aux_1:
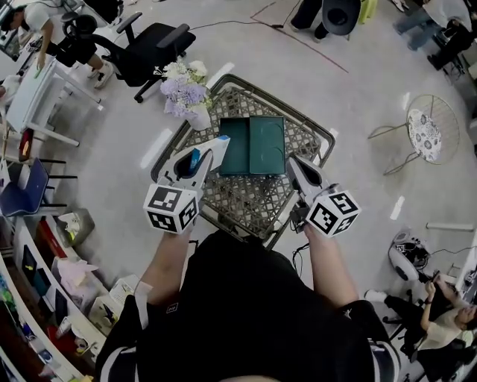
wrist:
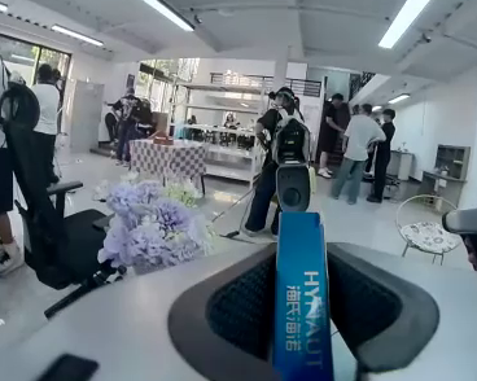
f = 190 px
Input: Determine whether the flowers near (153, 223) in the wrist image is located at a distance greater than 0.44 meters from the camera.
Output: nope
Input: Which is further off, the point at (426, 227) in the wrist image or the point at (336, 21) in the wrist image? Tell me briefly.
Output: Probably the point at (336, 21) in the wrist image.
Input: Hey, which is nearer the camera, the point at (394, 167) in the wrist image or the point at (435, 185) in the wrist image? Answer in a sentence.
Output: It looks like the point at (435, 185) in the wrist image is nearer.
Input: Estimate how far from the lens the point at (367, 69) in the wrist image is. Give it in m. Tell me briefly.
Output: 2.70 meters.
